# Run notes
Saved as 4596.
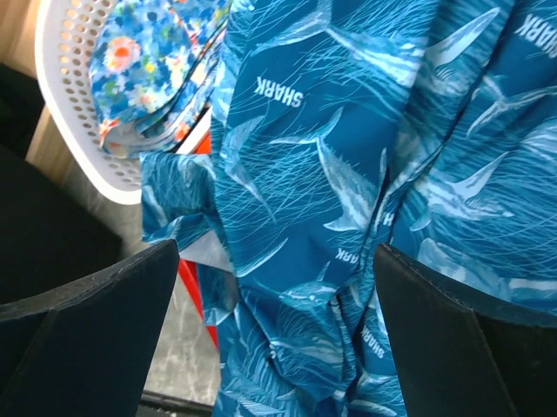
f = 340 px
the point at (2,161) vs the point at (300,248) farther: the point at (2,161)
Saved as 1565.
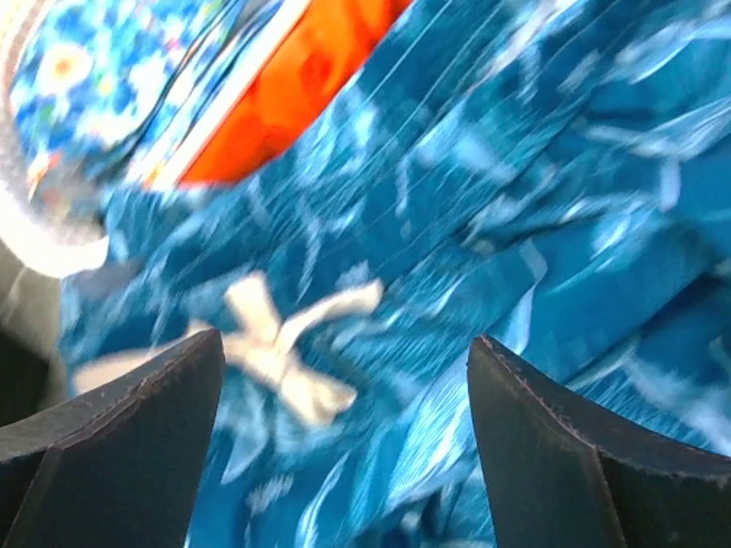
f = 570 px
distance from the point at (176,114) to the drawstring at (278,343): 19.7 cm
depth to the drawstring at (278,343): 22.8 cm
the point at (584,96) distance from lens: 23.7 cm
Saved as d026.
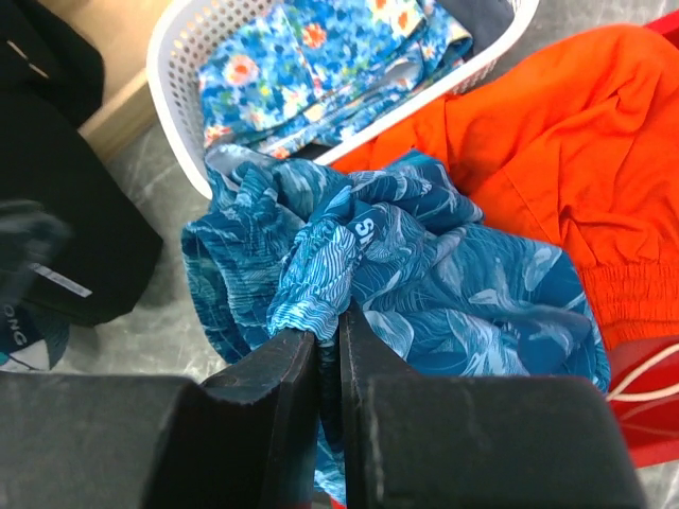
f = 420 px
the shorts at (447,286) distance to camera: 18.9 cm
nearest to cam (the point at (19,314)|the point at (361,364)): the point at (361,364)
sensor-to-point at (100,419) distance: 3.2 cm
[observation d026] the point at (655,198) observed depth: 34.5 cm
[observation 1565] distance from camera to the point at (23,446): 7.4 cm
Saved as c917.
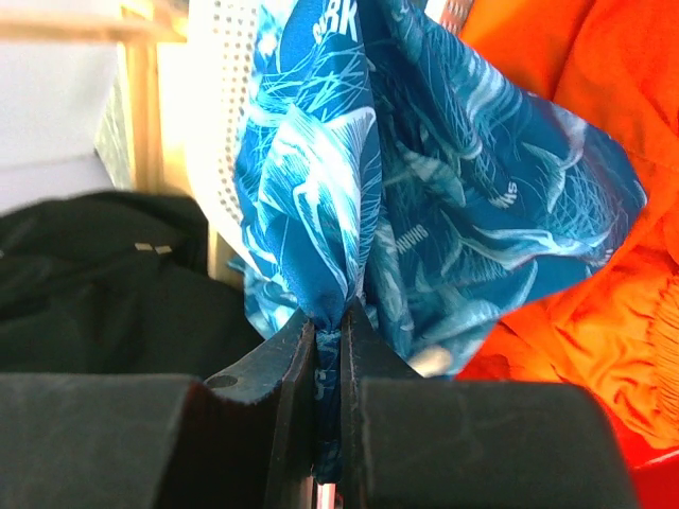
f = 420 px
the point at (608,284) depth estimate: 25.4 cm
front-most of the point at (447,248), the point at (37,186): the point at (447,248)
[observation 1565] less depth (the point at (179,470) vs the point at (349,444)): the point at (179,470)
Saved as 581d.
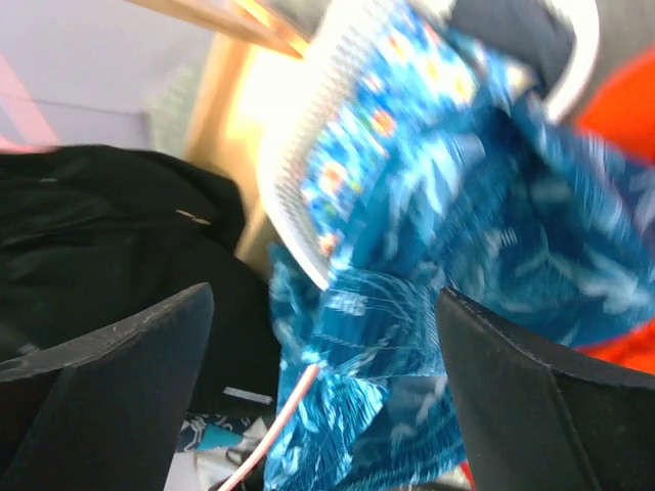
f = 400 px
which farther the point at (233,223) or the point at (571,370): the point at (233,223)
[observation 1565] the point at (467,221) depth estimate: 25.1 cm
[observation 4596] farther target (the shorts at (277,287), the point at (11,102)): the point at (11,102)
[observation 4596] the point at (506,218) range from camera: 16.3 cm
